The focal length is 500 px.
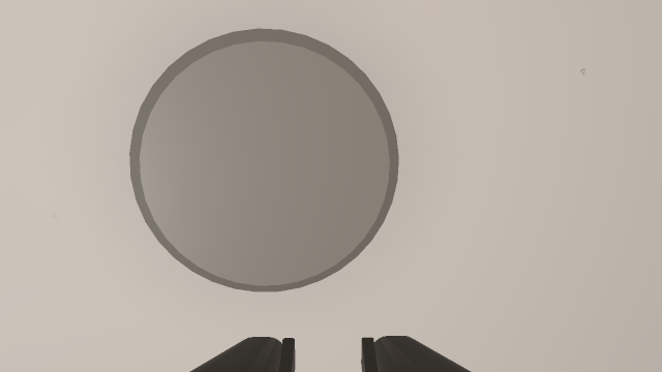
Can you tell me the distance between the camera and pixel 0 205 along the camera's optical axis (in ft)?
0.597

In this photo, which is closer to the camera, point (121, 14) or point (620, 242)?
point (121, 14)

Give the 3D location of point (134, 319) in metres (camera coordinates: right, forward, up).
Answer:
(-0.077, 0.197, -0.053)

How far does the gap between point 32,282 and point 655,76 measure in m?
0.256

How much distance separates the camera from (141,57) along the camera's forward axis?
0.582ft

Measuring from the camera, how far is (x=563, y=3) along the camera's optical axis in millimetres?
191

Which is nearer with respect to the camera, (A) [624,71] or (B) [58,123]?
(B) [58,123]

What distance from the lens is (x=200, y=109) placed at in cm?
14.9

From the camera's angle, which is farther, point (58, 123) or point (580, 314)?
point (580, 314)

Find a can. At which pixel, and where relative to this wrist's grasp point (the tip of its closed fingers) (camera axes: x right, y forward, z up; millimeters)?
(264, 160), offset (-20, 73, 35)

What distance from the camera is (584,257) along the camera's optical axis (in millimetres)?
214

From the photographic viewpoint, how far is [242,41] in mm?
147

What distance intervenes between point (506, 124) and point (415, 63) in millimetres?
44

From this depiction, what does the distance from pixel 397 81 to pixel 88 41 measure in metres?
0.111

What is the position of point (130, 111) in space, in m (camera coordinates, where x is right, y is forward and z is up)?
(-0.072, 0.181, 0.027)

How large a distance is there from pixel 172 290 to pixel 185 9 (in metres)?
0.106

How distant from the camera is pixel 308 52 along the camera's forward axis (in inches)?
5.89

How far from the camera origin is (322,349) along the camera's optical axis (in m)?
0.209
